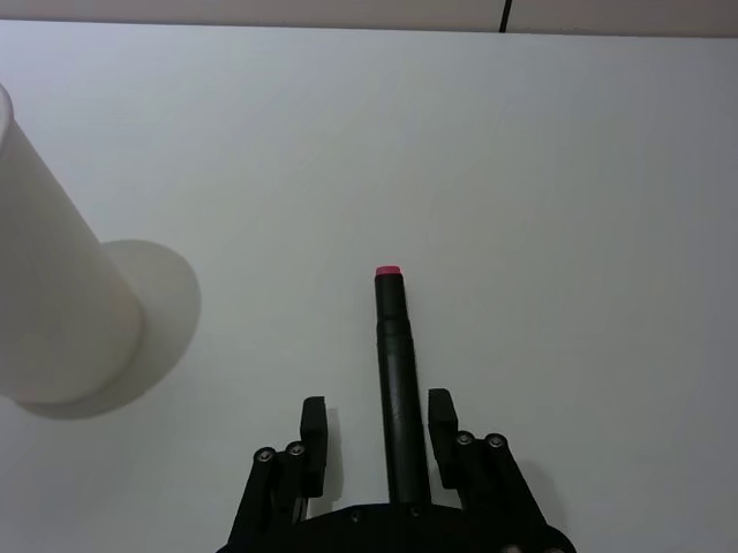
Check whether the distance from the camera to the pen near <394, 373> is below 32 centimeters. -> Yes
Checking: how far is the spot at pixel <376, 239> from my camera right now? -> 24 centimeters
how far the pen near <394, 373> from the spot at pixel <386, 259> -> 7 centimeters
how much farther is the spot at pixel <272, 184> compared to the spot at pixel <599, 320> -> 5 centimeters
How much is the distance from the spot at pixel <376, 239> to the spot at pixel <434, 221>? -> 3 centimeters
